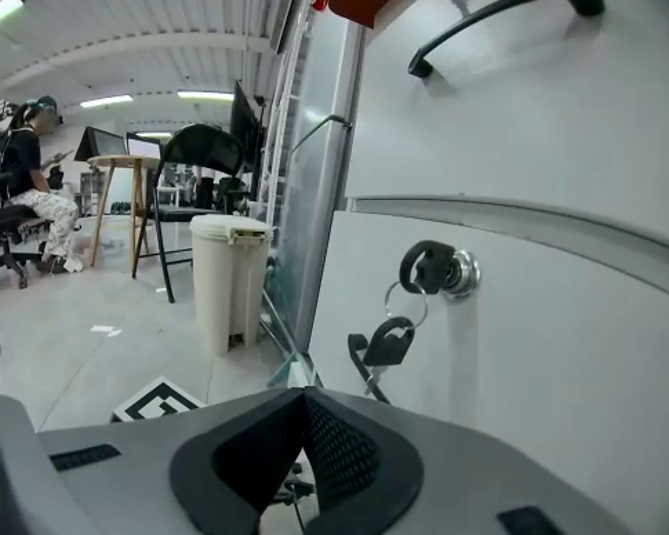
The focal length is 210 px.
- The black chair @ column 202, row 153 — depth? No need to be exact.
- 76 cm
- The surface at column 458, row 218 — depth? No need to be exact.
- 10 cm
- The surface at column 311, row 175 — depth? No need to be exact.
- 53 cm
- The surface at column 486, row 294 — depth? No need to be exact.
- 7 cm
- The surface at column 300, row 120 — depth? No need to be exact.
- 70 cm
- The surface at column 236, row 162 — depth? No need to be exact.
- 97 cm
